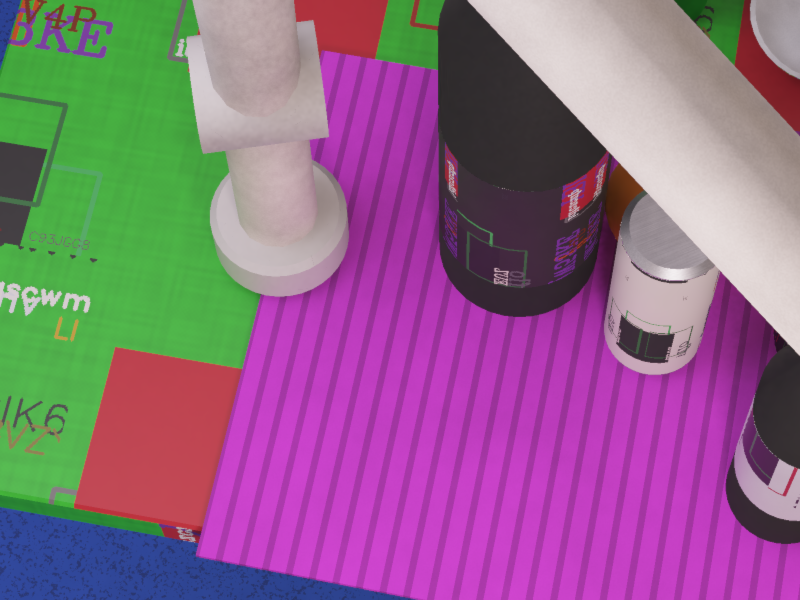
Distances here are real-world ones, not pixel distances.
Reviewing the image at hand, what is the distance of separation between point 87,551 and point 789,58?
1.038m

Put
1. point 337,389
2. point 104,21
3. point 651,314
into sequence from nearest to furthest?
point 651,314 → point 337,389 → point 104,21

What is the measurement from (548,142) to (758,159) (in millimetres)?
394

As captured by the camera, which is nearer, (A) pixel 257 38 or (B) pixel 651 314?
(A) pixel 257 38

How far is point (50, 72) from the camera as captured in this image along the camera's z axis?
129.2 cm

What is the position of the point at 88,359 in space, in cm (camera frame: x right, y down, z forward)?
(-17.0, 3.2, 122.0)

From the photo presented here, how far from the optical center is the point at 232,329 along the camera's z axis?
1226mm

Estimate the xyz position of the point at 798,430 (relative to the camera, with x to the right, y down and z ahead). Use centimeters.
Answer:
(18.5, 6.0, 103.5)

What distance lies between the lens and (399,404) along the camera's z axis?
3.948 ft

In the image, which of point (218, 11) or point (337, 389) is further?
point (337, 389)

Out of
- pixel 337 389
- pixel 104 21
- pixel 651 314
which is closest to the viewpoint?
pixel 651 314

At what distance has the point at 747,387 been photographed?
1.203 metres

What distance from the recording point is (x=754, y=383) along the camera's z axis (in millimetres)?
1204

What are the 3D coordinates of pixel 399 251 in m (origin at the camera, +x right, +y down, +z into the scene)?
(0.000, -0.027, 1.239)

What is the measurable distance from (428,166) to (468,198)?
151 mm

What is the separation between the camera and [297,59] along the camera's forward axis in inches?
40.82

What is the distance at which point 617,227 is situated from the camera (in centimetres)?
119.9

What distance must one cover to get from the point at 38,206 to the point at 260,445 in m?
0.194

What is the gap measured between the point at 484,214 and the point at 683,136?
47.6 centimetres

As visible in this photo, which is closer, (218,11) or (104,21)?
(218,11)

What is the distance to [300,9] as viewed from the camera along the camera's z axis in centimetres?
130.5

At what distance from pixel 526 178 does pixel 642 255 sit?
72mm

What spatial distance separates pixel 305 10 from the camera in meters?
1.305
